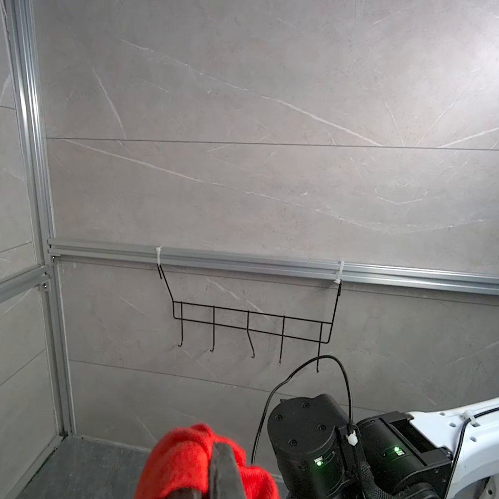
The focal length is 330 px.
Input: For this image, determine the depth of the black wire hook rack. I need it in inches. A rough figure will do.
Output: 27 in
